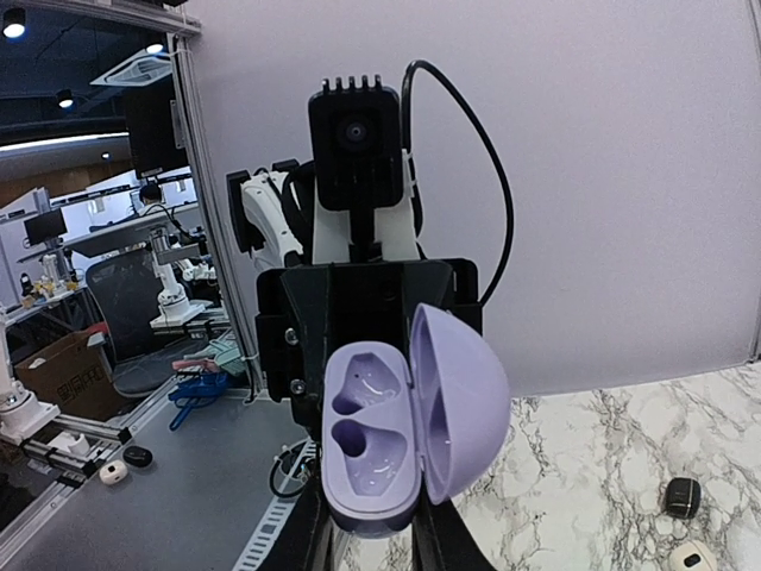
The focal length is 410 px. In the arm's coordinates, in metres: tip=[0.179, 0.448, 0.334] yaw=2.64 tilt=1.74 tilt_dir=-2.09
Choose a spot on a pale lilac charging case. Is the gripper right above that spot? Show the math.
Pale lilac charging case: at (436, 421)
Going straight down, the gripper lands at: (374, 490)
Error right in the image: about 0.016 m
Error up in the image: about -0.008 m, ignoring height (the point only appears above the landing spot because of the viewpoint)
Image right, in the arm's axes = (cos(yaw), sin(yaw)) = (cos(2.64), sin(2.64)) = (-0.877, 0.481)
Image up, in the arm's axes = (-sin(yaw), cos(yaw)) = (-0.481, -0.877)
Move = error right * image right + error up * image up = 0.016 * (-0.877, 0.481) + (-0.008) * (-0.481, -0.877) = (-0.010, 0.015) m
Target = tip + move = (0.179, 0.448) + (-0.010, 0.015) = (0.169, 0.463) m
Distance to move = sqrt((-0.010)^2 + 0.015^2) = 0.018 m
Lined up (within 0.02 m)? 0.018 < 0.02, so yes
